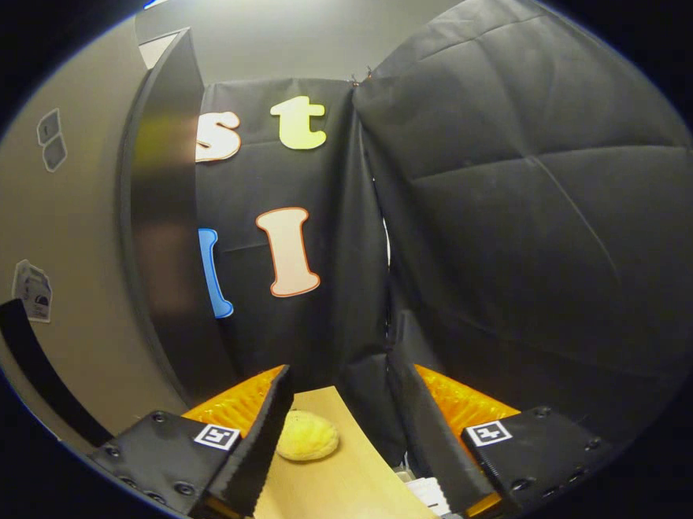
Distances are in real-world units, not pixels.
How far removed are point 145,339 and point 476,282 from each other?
1.917 ft

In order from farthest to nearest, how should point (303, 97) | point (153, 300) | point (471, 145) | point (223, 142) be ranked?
point (303, 97)
point (223, 142)
point (471, 145)
point (153, 300)

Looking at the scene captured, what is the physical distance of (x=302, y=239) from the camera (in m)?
0.809

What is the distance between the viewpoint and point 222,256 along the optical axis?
71.1cm

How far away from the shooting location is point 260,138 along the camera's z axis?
2.454 ft

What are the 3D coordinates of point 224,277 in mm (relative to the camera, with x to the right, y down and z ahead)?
(-377, 64, 716)

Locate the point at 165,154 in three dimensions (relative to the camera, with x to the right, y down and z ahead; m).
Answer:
(-0.304, -0.202, 0.309)

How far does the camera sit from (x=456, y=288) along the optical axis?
1.825 feet

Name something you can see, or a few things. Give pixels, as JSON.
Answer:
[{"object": "counter", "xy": [353, 492]}]

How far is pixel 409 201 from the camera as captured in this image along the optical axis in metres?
0.670

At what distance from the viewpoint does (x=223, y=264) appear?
0.713 metres

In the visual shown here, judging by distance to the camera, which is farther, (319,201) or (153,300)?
(319,201)

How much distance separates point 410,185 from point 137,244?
624mm

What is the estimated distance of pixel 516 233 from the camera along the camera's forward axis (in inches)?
14.37

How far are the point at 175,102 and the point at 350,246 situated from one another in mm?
716

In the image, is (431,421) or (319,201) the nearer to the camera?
(431,421)

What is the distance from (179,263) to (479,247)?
57.0cm

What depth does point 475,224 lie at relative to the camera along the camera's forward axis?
17.98 inches
